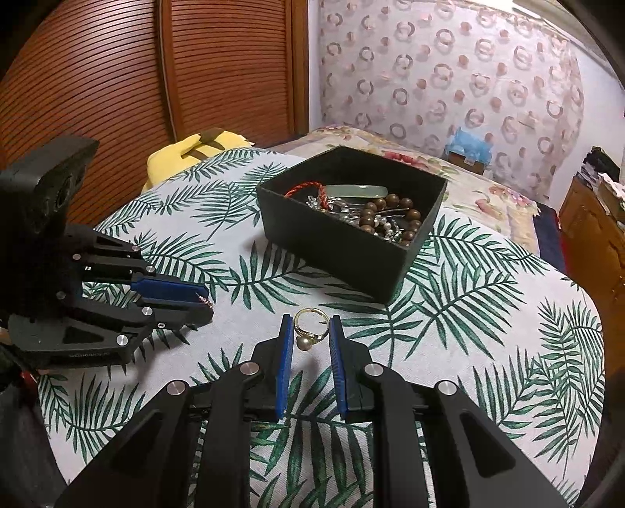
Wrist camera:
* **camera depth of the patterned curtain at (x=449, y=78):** 119 cm
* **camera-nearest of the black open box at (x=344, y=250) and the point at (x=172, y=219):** the black open box at (x=344, y=250)
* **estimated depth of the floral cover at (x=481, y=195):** 86 cm
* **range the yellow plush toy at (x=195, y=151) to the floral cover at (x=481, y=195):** 114 cm
